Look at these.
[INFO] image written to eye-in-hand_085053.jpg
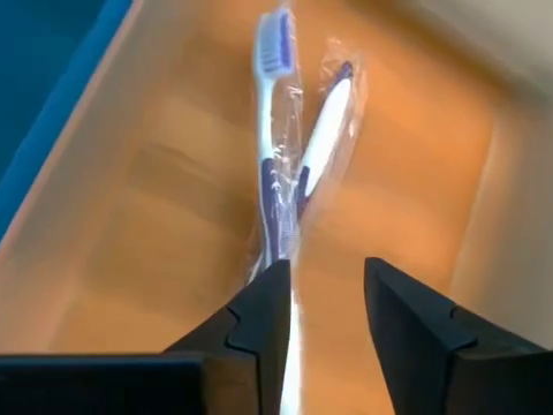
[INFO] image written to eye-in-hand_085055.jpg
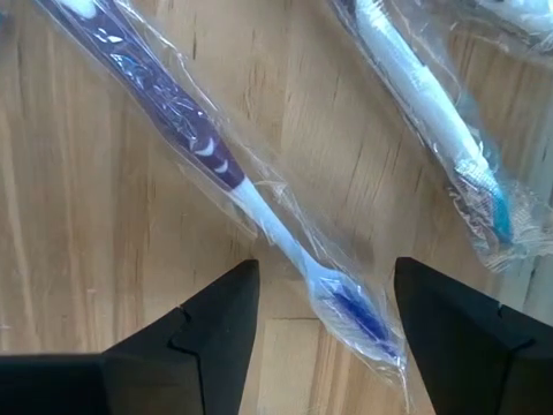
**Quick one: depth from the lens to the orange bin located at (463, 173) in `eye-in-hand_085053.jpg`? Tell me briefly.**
Approximately 0.204 meters.

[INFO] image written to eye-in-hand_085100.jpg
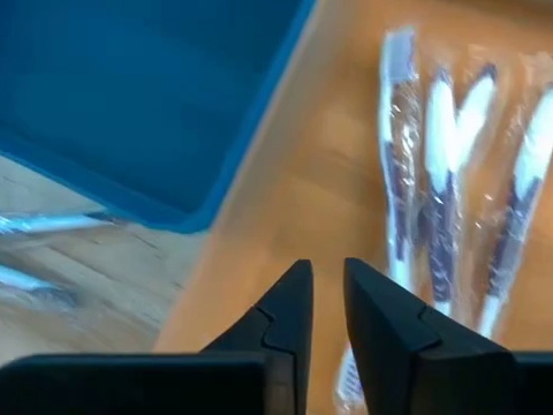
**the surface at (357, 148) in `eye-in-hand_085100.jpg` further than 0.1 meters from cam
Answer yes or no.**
Yes.

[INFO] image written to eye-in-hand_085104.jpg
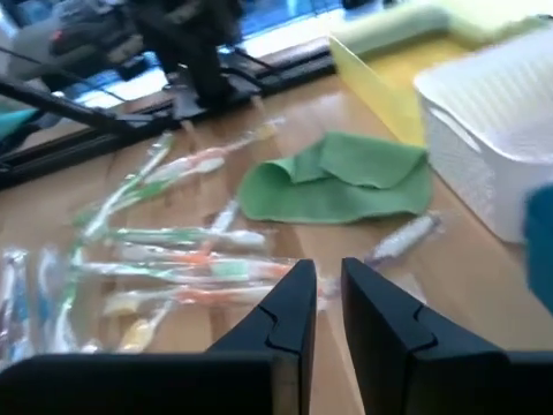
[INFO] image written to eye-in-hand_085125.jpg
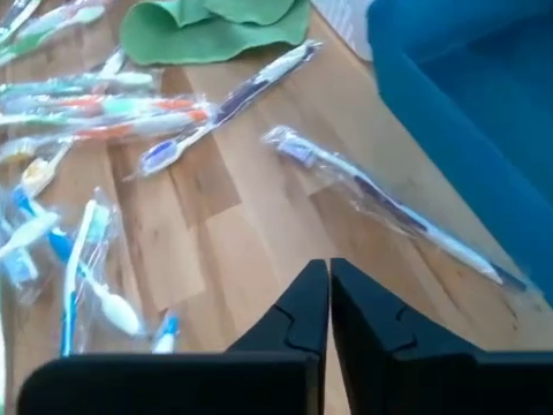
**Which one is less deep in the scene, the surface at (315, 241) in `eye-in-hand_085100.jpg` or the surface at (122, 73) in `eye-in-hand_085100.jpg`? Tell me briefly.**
The surface at (315, 241) in `eye-in-hand_085100.jpg` is closer to the camera.

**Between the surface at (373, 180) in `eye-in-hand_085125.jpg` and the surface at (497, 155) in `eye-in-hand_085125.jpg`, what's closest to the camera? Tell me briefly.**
The closer one is the surface at (497, 155) in `eye-in-hand_085125.jpg`.

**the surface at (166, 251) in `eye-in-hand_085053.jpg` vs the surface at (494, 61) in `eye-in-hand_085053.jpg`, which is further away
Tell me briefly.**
I think the surface at (494, 61) in `eye-in-hand_085053.jpg`.

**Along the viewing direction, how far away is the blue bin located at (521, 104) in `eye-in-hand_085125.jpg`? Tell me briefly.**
I'd say 0.261 meters.

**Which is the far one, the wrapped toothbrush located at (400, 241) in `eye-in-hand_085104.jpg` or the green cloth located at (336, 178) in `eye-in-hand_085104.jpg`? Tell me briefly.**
It's the green cloth.

